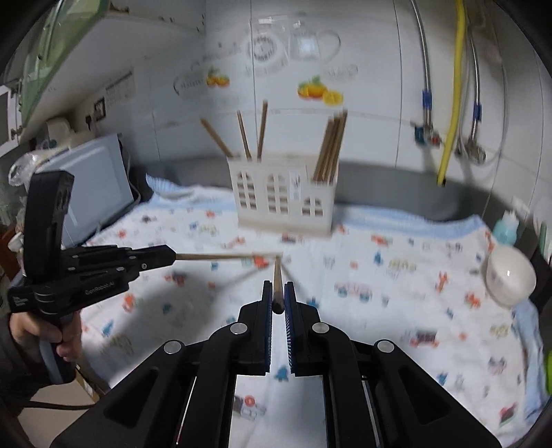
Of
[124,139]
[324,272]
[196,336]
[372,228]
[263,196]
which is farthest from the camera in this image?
[124,139]

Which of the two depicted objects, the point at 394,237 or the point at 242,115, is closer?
the point at 394,237

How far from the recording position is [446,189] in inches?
14.96

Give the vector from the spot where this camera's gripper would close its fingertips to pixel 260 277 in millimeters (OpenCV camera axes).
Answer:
(-24, 29, 184)

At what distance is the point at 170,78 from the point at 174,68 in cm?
3.0

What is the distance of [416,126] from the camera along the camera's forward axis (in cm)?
34.9

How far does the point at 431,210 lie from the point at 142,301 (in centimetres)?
63.1

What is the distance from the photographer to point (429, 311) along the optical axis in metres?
0.228

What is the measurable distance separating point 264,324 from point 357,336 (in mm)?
193

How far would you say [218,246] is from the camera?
38.1cm

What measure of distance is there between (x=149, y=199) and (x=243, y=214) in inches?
16.78

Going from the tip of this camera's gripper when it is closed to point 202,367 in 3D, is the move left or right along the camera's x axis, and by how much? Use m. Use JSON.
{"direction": "left", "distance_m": 0.025}

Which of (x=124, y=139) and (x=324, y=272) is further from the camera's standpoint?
(x=124, y=139)

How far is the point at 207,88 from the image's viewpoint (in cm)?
41.8

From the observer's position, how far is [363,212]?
1.482 feet

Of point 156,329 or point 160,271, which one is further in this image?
point 160,271

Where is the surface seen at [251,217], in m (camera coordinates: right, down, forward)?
(-0.047, -0.032, 0.414)

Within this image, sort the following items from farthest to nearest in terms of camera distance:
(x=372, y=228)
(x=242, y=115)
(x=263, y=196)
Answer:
(x=242, y=115) → (x=372, y=228) → (x=263, y=196)

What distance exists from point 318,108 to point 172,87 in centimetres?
39.6

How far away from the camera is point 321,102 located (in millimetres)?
386

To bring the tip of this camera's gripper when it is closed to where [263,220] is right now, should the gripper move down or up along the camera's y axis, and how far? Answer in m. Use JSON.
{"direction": "up", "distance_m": 0.063}

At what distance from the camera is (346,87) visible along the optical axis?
35.2cm

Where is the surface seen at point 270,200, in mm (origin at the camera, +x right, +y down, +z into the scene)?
(-8, -61, 375)

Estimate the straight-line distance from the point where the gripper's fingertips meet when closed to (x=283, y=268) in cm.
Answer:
19.8

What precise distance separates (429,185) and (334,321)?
391 millimetres

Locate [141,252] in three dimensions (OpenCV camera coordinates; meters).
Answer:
(-0.130, 0.017, 0.177)

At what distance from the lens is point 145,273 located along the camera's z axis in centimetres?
32.2
